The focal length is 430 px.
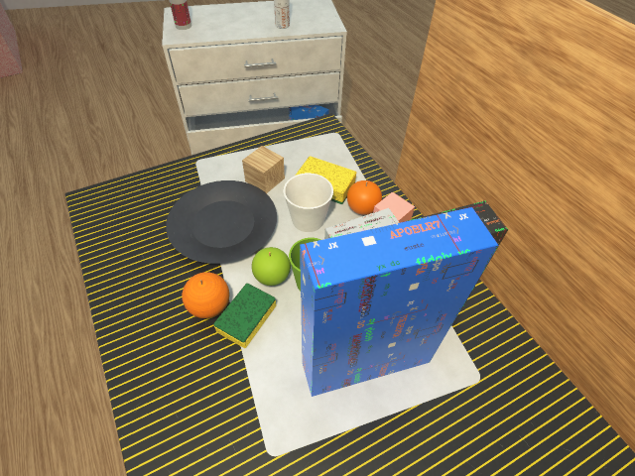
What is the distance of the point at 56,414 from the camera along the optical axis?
1.392 metres

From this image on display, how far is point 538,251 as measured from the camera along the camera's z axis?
96.6 cm

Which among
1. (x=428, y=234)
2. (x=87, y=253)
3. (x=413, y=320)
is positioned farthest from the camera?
(x=87, y=253)

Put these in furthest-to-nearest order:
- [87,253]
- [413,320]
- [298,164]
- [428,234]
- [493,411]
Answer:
[298,164] → [87,253] → [493,411] → [413,320] → [428,234]

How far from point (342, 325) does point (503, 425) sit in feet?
1.063

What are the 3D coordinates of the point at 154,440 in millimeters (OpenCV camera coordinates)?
(-223, 278, 582)

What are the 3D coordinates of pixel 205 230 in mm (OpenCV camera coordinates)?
(-212, -14, 806)

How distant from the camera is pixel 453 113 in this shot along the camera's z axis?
3.453 ft

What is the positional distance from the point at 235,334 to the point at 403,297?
30.5 centimetres

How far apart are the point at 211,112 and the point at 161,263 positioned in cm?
108.2

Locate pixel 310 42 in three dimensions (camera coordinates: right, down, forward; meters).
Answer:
(-0.027, -0.711, 1.542)

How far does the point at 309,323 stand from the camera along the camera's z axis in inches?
18.75

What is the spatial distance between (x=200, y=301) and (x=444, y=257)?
1.286 feet

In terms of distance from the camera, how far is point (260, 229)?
0.802 m

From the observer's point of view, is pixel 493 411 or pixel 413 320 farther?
pixel 493 411

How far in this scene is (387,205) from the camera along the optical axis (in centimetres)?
78.9

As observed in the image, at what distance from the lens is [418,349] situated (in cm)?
59.5

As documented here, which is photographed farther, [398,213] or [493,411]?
[398,213]

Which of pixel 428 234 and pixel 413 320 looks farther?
pixel 413 320

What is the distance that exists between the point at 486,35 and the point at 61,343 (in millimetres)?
1651

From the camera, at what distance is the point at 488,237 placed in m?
0.428

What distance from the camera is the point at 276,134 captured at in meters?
0.997

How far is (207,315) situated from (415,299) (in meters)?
0.347
